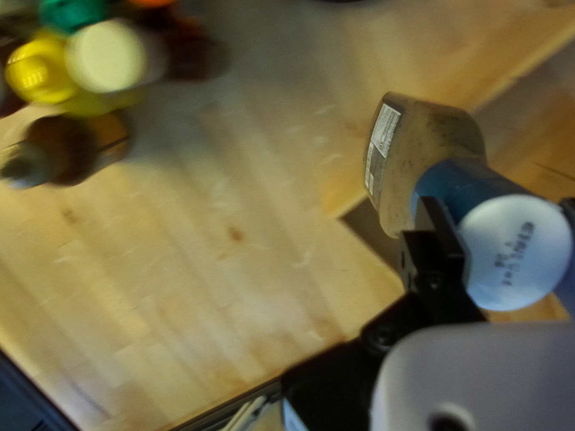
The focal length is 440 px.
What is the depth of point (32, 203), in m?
0.457
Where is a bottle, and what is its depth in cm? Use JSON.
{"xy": [41, 82], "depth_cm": 28.9}
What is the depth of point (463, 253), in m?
0.132
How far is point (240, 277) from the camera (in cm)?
51.0
